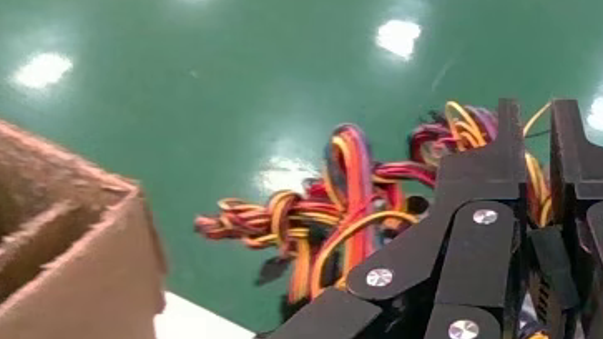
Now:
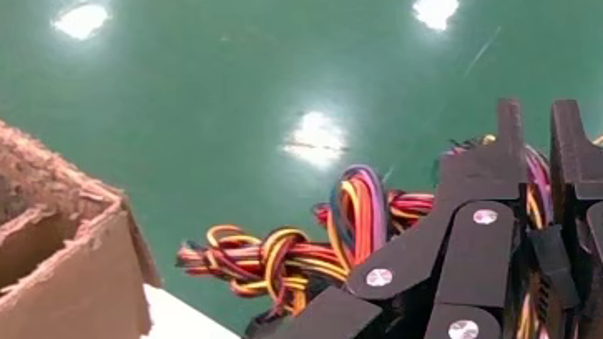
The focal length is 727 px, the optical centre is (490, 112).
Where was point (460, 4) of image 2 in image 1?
[422, 27]
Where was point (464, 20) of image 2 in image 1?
[426, 43]
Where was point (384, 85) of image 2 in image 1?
[353, 108]
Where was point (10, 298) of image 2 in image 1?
[54, 271]
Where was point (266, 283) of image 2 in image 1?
[274, 235]
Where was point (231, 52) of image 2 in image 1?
[201, 85]
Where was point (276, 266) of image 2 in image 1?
[281, 221]
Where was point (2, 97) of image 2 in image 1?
out of view
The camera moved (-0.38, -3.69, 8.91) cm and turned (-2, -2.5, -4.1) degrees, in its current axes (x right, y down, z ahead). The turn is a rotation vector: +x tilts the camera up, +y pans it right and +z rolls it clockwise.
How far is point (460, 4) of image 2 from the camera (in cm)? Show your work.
Match in image 1: (422, 27)
Lens distortion: small
Without the rotation = (422, 27) rotated by (2, 2.5, 4.1) degrees = (461, -2)
Shift in y = -2 − 4 = -6 px, too small to triangulate
Estimated depth ≈ 259.0 cm
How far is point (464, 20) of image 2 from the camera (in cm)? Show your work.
Match in image 1: (426, 43)
Lens distortion: small
Without the rotation = (426, 43) rotated by (2, 2.5, 4.1) degrees = (464, 14)
Shift in y = 14 − 20 = -6 px, too small to triangulate
Estimated depth ≈ 251.0 cm
